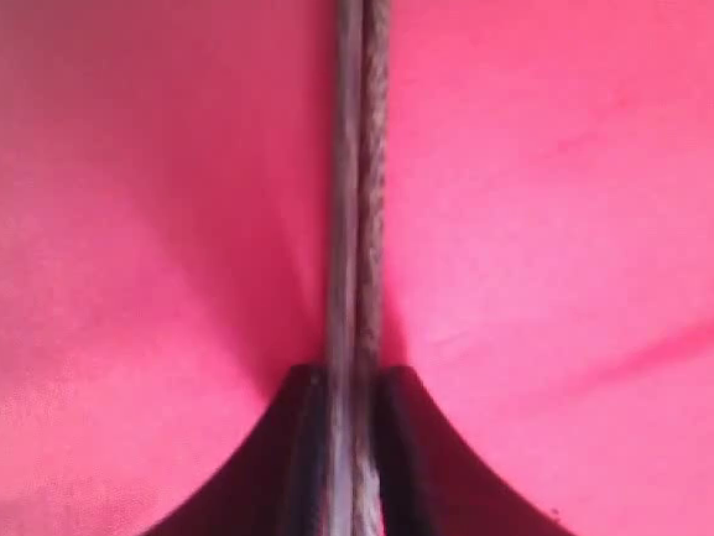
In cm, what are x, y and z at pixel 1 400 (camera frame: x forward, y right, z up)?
(11.4, -6.6, -2.4)

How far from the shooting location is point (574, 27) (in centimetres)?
11.0

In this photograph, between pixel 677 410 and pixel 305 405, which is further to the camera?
pixel 677 410

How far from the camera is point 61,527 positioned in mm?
121

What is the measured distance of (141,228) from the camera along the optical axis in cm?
10.9

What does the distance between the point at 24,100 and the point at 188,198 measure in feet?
0.105

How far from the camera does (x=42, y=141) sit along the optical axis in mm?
106

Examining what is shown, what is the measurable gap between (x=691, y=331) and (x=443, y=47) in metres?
0.073

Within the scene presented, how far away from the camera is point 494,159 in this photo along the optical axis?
0.115 meters

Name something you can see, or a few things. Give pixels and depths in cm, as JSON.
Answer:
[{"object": "chopsticks", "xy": [359, 156], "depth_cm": 10.8}]

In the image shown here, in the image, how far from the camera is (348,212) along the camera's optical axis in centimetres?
10.8

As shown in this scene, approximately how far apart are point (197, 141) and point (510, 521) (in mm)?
77

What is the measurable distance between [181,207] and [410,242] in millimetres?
43

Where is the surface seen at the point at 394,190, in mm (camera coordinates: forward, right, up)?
(114, 7, 15)

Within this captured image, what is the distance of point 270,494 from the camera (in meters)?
0.075

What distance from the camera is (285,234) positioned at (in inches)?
4.33
